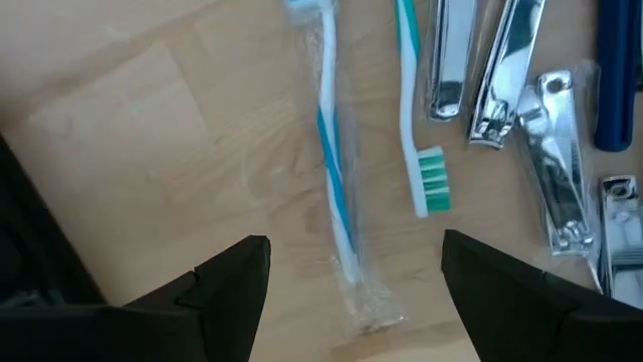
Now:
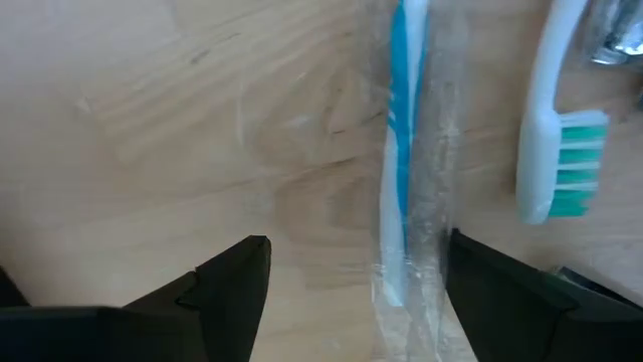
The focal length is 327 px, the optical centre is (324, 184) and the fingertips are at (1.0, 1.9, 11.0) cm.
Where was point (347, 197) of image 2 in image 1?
[314, 213]
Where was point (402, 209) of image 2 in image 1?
[343, 218]
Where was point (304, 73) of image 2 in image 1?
[278, 142]
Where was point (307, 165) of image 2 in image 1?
[287, 195]
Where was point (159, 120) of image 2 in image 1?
[196, 178]
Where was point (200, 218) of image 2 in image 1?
[224, 237]
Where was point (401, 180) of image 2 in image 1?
[338, 200]
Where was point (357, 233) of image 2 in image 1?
[323, 236]
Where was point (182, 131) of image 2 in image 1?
[210, 183]
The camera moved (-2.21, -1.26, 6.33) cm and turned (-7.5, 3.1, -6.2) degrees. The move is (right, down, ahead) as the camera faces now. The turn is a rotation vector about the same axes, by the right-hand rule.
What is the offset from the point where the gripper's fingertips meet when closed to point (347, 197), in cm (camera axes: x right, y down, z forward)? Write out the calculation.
Same point in image 1: (314, 213)
Lens distortion: small
With the camera's turn undone = (314, 213) rotated by (7.5, -3.1, 6.2) degrees = (296, 168)
Disparity in x = 296 - 347 = -51 px
Pixels from centre = 296 - 324 = -28 px
Depth = (focal length * move right - pixels from centre * move ahead) / disparity = (327 * (-2.21) - (-28) * 6.33) / (-51) = (-722.67 - (-177.24)) / (-51) = -545.43 / (-51) = 10.7 cm
Right of the camera = (x - centre x) * depth / focal length = (347 - 324) * 10.7 / 327 = 0.8 cm
Down from the camera = (y - centre y) * depth / focal length = (197 - 184) * 10.7 / 327 = 0.4 cm
From the fingertips = (right, down, depth) - fingertips = (0.8, 0.4, 10.7) - (1.0, 1.9, 11.0) = (-0.2, -1.5, -0.3) cm
Would closing now pinch that exact spot? maybe
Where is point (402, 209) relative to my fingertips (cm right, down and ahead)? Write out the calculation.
Same point in image 1: (343, 218)
Lens distortion: small
With the camera's turn undone = (343, 218) rotated by (7.5, -3.1, 6.2) degrees = (324, 176)
Disparity in x = 324 - 402 = -78 px
Pixels from centre = 324 - 324 = 0 px
Depth = (focal length * move right - pixels from centre * move ahead) / disparity = (327 * (-2.21) - 0 * 6.33) / (-78) = (-722.67 - 0) / (-78) = -722.67 / (-78) = 9.3 cm
Right of the camera = (x - centre x) * depth / focal length = (402 - 324) * 9.3 / 327 = 2.2 cm
Down from the camera = (y - centre y) * depth / focal length = (209 - 184) * 9.3 / 327 = 0.7 cm
From the fingertips = (right, down, depth) - fingertips = (2.2, 0.7, 9.3) - (1.0, 1.9, 11.0) = (1.2, -1.2, -1.7) cm
Would closing now pinch that exact spot? maybe
